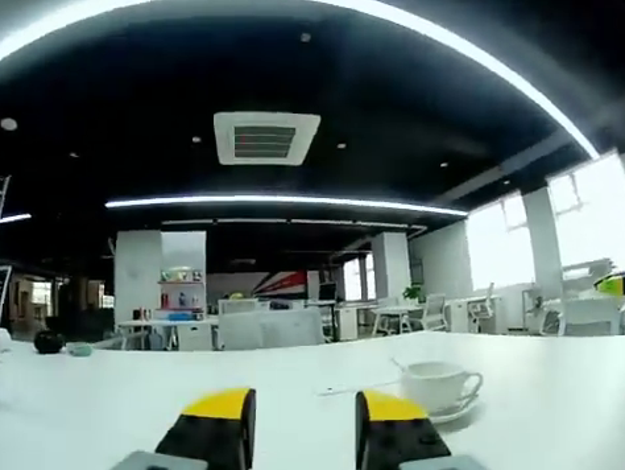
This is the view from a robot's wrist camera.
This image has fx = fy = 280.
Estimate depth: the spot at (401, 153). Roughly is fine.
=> The camera sees the spot at (401, 153) at a depth of 333 centimeters.
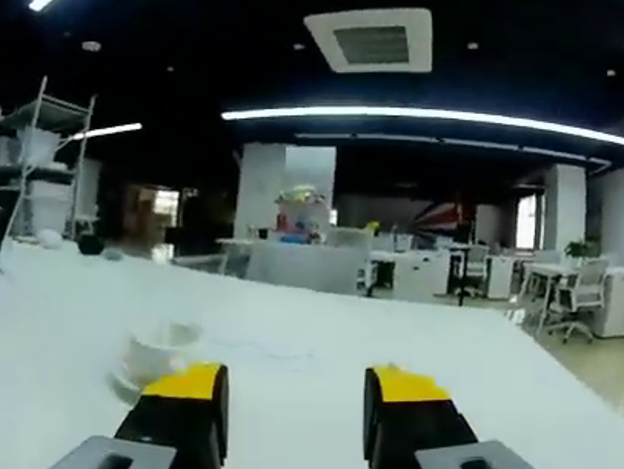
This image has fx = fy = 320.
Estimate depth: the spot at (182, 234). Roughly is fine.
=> The camera sees the spot at (182, 234) at a depth of 510 centimeters.
